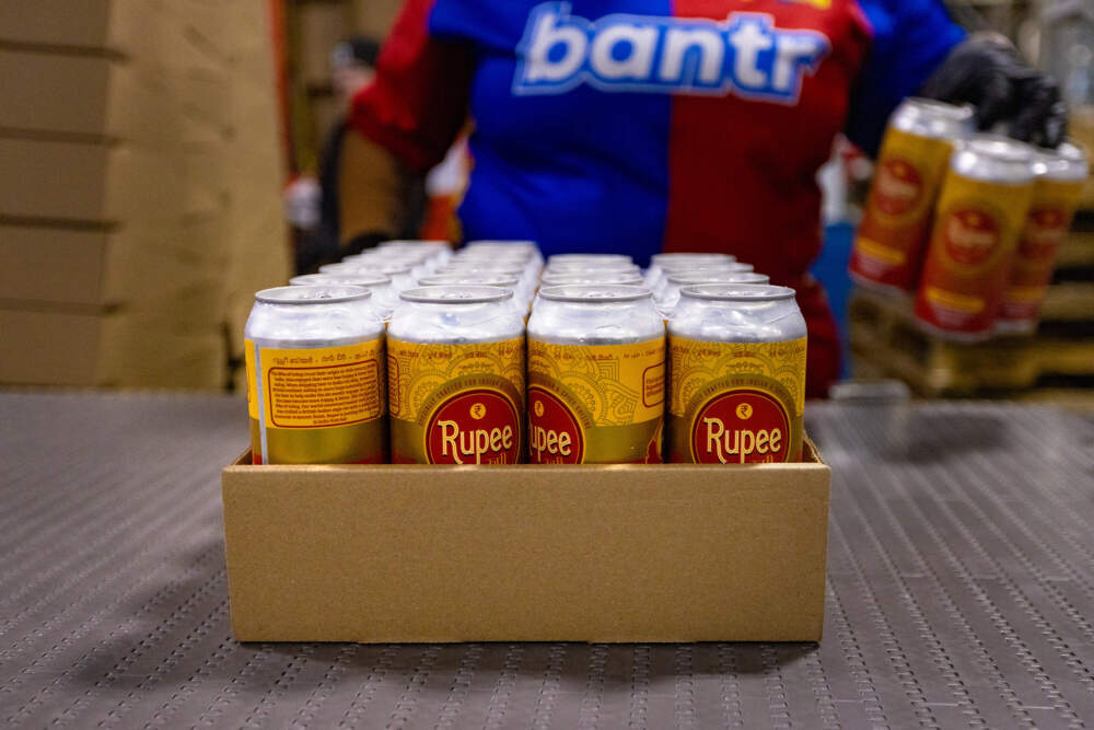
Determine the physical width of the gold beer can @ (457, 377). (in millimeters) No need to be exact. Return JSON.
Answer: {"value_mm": 64}
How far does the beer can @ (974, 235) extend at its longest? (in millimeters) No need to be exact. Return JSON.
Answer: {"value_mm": 140}
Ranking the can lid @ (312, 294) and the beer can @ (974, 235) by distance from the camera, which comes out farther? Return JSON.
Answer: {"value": "beer can"}
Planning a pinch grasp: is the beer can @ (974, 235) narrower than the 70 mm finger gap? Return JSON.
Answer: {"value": true}
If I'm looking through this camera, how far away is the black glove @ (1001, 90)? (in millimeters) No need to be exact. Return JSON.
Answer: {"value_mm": 1032}
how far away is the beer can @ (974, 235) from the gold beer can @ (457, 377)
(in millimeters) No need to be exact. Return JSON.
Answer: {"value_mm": 437}
